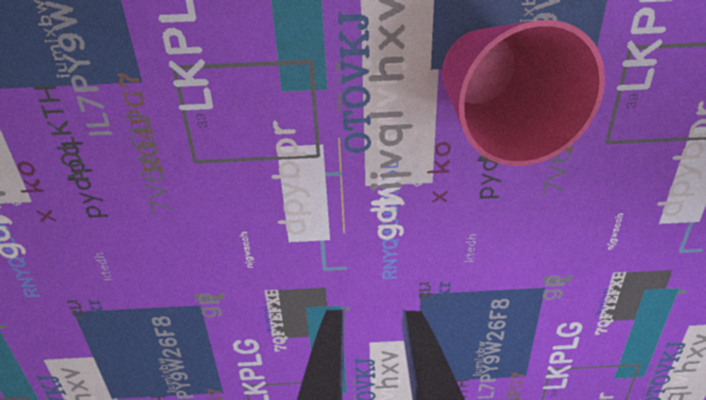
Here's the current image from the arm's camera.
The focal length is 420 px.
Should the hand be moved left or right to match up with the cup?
right
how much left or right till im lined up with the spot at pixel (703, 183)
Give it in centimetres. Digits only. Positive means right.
32.4
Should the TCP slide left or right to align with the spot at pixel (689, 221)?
right
